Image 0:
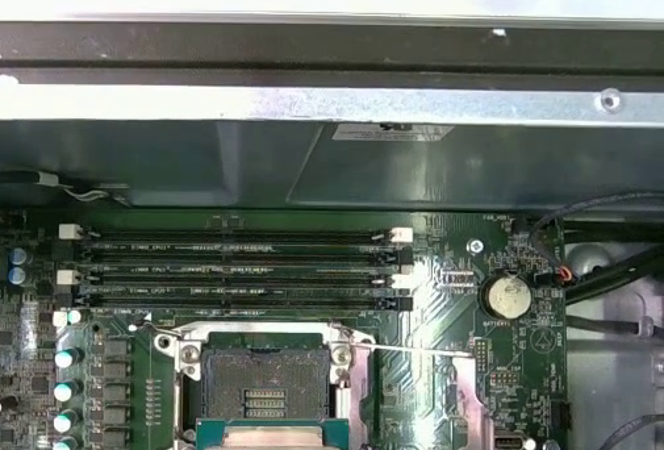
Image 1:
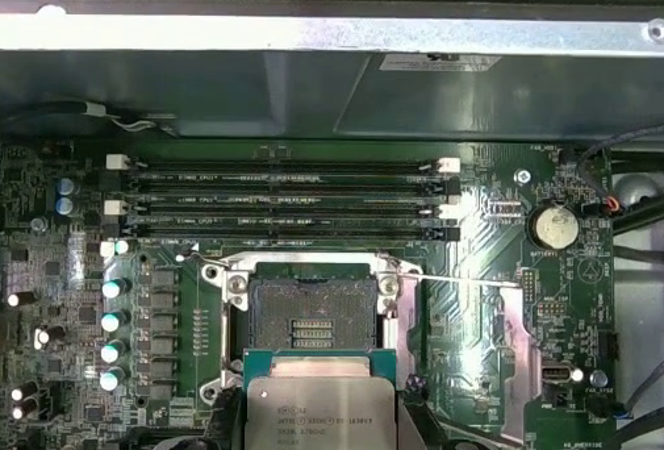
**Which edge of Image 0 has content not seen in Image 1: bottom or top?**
top

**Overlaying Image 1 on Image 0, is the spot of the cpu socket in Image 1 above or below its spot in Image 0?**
above

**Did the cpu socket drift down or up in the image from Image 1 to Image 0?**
down

